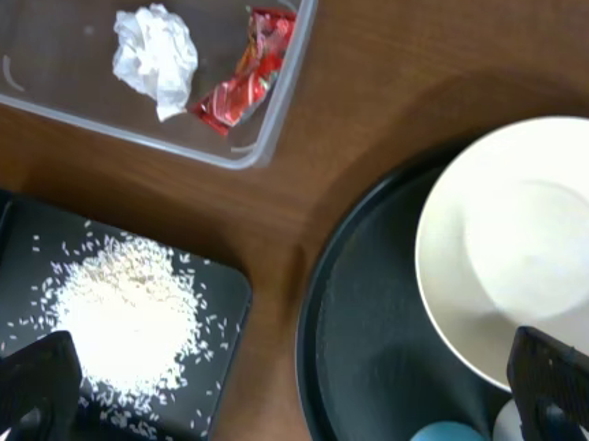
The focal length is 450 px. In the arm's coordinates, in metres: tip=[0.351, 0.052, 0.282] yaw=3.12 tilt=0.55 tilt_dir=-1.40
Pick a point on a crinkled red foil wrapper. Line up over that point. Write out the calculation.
Crinkled red foil wrapper: pixel (224, 108)
Going straight down, the gripper lands at: (335, 263)
Offset right in the picture ≈ -0.091 m
Offset up in the picture ≈ 0.129 m
Picture right, in the arm's axes = (cos(yaw), sin(yaw)) = (cos(3.12), sin(3.12)) = (-1.000, 0.022)
Picture up, in the arm's axes = (-sin(yaw), cos(yaw)) = (-0.022, -1.000)
Move = offset right × picture right + offset up × picture up = -0.091 × (-1.000, 0.022) + 0.129 × (-0.022, -1.000) = (0.088, -0.131) m
New position = tip + move = (0.351, 0.052) + (0.088, -0.131) = (0.439, -0.079) m
Distance to move = √(0.088² + (-0.131)²) = 0.158 m
Already lined up (within 0.02 m)? 0.158 ≥ 0.02, so no
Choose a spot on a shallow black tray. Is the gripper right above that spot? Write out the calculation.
Shallow black tray: pixel (386, 381)
Going straight down, the gripper lands at: (335, 263)
Offset right in the picture ≈ 0.042 m
Offset up in the picture ≈ -0.098 m
Picture right, in the arm's axes = (cos(yaw), sin(yaw)) = (cos(3.12), sin(3.12)) = (-1.000, 0.022)
Picture up, in the arm's axes = (-sin(yaw), cos(yaw)) = (-0.022, -1.000)
Move = offset right × picture right + offset up × picture up = 0.042 × (-1.000, 0.022) + (-0.098) × (-0.022, -1.000) = (-0.040, 0.099) m
New position = tip + move = (0.351, 0.052) + (-0.040, 0.099) = (0.311, 0.151) m
Distance to move = √((-0.040)² + 0.099²) = 0.107 m
Lined up (within 0.02 m)? 0.107 ≥ 0.02, so no
